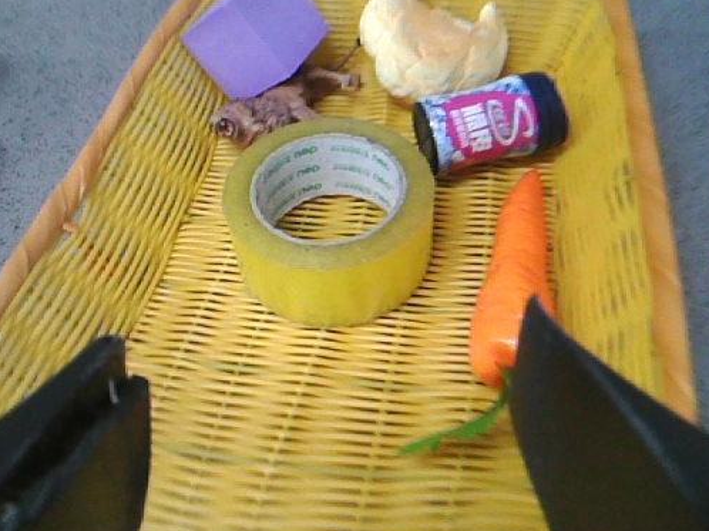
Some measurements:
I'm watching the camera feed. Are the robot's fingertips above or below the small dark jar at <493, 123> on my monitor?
below

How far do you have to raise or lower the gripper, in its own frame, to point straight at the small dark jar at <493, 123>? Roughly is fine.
down 3 centimetres

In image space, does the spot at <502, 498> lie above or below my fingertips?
below

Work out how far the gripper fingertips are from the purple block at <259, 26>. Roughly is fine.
~35 centimetres

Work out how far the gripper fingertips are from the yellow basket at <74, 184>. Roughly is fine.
~29 centimetres

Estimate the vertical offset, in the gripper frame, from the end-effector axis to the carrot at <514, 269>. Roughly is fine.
down 8 centimetres

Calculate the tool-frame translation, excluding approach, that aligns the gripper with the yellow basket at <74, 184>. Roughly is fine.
left 13 centimetres; down 6 centimetres

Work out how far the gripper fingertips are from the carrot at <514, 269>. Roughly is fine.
~24 centimetres

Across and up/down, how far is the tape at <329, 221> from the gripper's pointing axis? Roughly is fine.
right 1 centimetre; down 9 centimetres

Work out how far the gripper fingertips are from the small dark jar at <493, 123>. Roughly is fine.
~31 centimetres

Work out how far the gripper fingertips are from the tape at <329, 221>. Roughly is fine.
~30 centimetres

